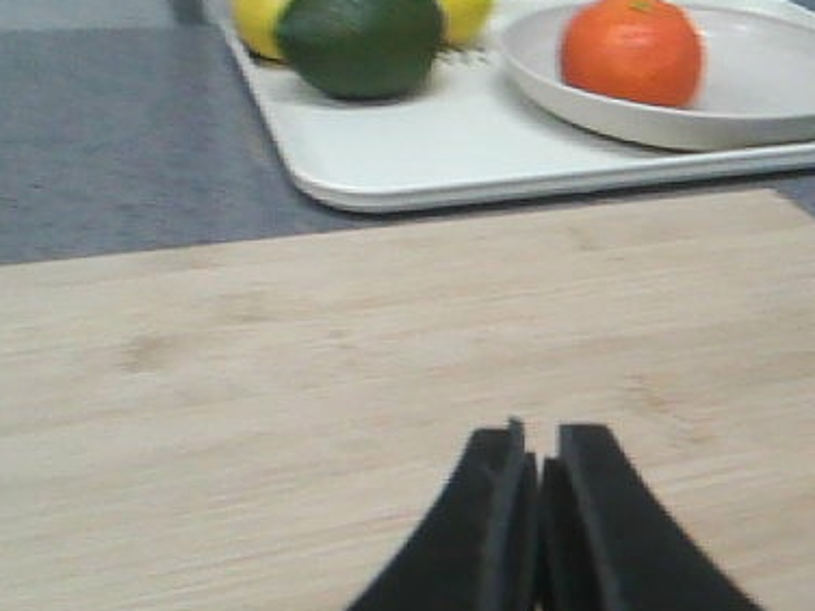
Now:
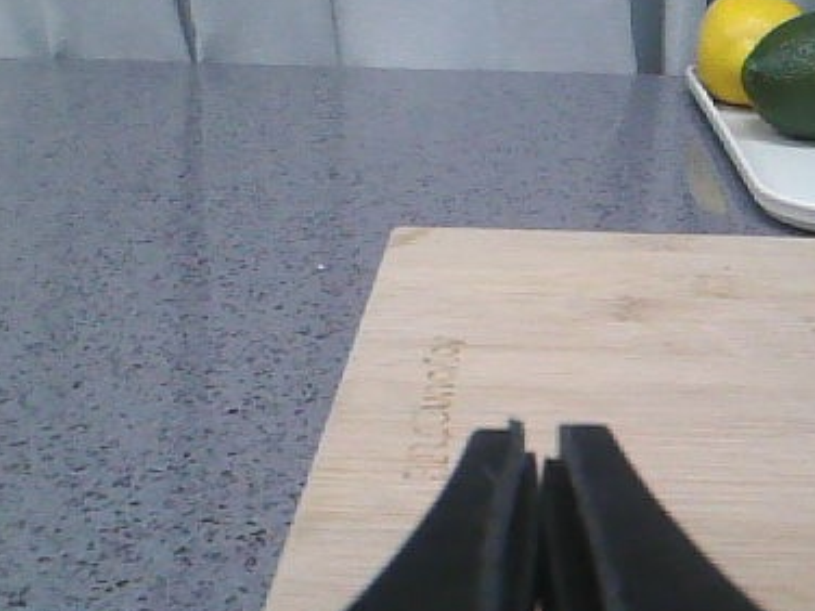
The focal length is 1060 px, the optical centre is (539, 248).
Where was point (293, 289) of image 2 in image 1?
out of view
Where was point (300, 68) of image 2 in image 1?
out of view
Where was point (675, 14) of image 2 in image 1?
out of view
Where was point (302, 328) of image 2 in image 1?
out of view
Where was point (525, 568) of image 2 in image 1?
on the gripper
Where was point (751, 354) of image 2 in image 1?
[276, 389]
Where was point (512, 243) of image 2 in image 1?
[7, 285]
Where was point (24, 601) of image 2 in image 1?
out of view
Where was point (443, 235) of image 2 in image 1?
out of view
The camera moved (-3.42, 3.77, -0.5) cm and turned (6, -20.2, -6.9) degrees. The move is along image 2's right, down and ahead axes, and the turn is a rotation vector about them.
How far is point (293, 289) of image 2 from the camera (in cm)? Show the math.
In image 1: out of view, so can't triangulate
Depth by eye ≈ 37.6 cm
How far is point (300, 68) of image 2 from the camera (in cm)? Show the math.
In image 1: out of view, so can't triangulate
Depth by eye ≈ 68.4 cm
